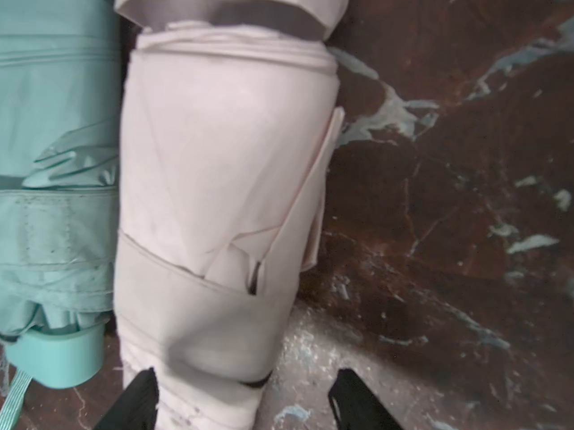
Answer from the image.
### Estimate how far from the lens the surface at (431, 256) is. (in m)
0.11

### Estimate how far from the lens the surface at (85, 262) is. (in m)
0.11

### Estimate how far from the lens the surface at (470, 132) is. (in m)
0.10

